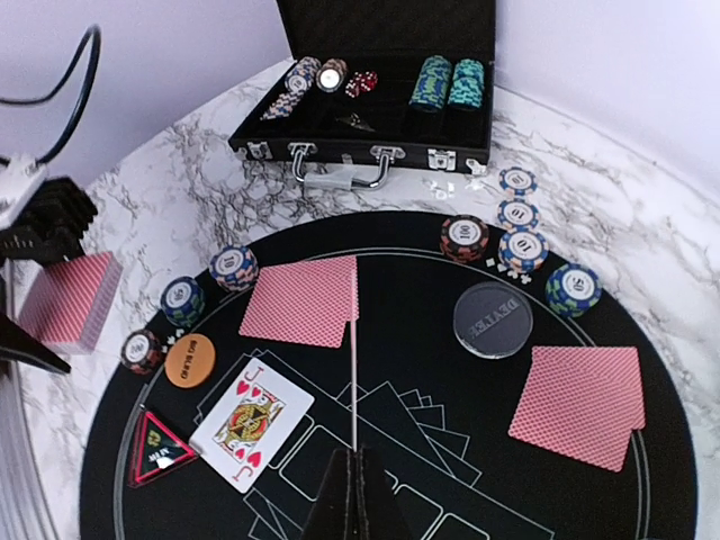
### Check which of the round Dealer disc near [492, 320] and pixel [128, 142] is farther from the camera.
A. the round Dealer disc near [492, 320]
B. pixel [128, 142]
B

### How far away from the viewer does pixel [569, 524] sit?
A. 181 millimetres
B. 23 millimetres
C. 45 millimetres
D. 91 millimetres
A

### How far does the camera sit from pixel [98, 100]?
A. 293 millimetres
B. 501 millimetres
B

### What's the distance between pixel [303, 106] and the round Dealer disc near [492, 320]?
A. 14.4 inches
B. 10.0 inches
A

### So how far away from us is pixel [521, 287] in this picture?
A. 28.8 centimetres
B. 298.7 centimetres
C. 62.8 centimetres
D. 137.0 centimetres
A

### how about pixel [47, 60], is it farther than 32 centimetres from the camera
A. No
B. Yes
B

